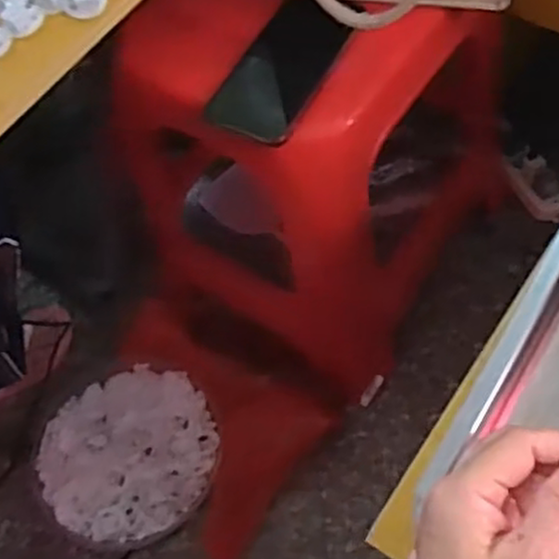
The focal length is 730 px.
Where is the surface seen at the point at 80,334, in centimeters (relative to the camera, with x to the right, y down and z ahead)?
(-29.9, 8.2, 116.1)

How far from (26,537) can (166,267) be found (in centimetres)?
42.1

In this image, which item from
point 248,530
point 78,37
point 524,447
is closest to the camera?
point 524,447

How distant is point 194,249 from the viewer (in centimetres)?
96.1

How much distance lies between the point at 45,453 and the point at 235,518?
299 millimetres

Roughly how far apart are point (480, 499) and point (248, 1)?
53.2 centimetres

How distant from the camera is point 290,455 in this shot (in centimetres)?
97.7

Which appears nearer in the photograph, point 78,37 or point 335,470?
point 78,37

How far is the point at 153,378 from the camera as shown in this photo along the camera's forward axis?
1.09m

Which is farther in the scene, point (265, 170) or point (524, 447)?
point (265, 170)

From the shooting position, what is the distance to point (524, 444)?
33.4 centimetres

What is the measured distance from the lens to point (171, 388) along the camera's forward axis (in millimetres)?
1070

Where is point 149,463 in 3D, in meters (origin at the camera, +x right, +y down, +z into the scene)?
(-0.170, 0.243, 1.014)

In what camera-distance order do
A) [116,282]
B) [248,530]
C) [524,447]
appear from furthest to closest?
[116,282] > [248,530] > [524,447]

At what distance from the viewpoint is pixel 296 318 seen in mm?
892

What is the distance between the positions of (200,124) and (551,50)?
1.930ft

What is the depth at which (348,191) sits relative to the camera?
69.5 cm

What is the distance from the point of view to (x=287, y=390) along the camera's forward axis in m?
0.97

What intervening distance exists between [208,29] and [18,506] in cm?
74.0

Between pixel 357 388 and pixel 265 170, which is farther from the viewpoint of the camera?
pixel 357 388

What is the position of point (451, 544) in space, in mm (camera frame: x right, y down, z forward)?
(76, 115, 321)

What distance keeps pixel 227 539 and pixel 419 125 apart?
654mm

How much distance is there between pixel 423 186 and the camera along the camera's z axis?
1147 millimetres
